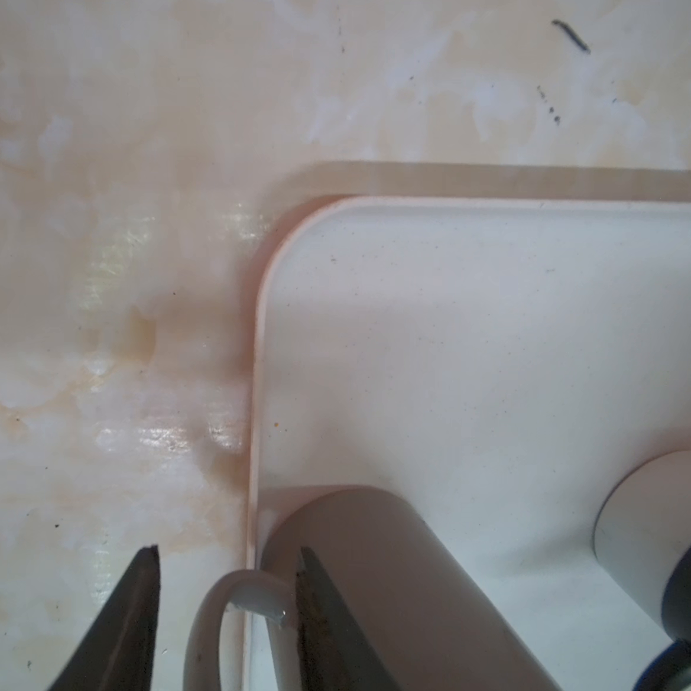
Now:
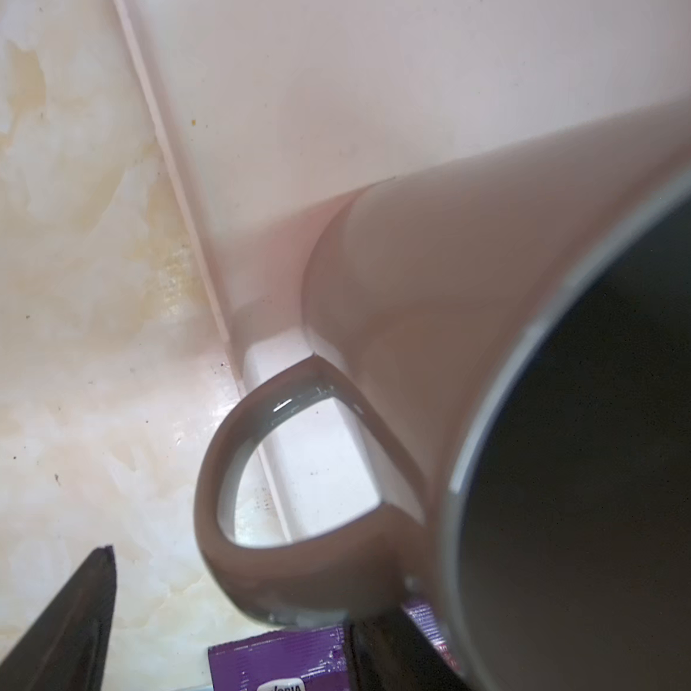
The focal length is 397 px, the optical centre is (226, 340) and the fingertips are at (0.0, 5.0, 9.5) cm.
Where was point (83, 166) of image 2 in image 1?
[163, 422]
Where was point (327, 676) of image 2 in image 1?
out of view
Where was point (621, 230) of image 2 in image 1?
out of view
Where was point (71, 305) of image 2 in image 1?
[105, 526]
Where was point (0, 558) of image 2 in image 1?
out of view
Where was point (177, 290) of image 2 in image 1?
[213, 536]
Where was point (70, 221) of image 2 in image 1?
[132, 461]
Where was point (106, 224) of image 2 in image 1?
[167, 471]
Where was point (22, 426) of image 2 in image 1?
[10, 615]
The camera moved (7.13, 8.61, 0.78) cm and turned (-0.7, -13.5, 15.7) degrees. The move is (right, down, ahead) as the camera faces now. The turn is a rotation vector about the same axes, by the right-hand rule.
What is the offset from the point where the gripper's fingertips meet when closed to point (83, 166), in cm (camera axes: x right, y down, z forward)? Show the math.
In image 1: (163, 422)
Lens distortion: small
Corrected for the turn = (163, 422) rotated by (0.7, 13.5, -15.7) degrees = (280, 418)
Parallax in y = 418 - 166 = 252 px
Pixels from centre = 418 - 340 = 78 px
Depth = (focal length * move down - pixels from centre * move ahead) / parallax = (397 * 8.61 - 78 * 0.78) / 252 = (3418.17 - 60.84) / 252 = 3357.33 / 252 = 13.3 cm
Right of the camera: about -4.8 cm
Down from the camera: about -5.5 cm
Offset = (right, down, depth) - fingertips = (-4.8, -5.5, 13.3) - (0.0, 5.0, 9.5) = (-4.8, -10.5, 3.8) cm
Between the fingers? no
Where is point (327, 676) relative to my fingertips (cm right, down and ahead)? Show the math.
In image 1: out of view, so can't triangulate
Estimated depth: about 18.8 cm
Right of the camera: about 4.8 cm
Down from the camera: about 15.0 cm
Offset = (right, down, depth) - fingertips = (4.8, 15.0, 18.8) - (0.0, 5.0, 9.5) = (4.8, 10.0, 9.3) cm
Between the fingers? no
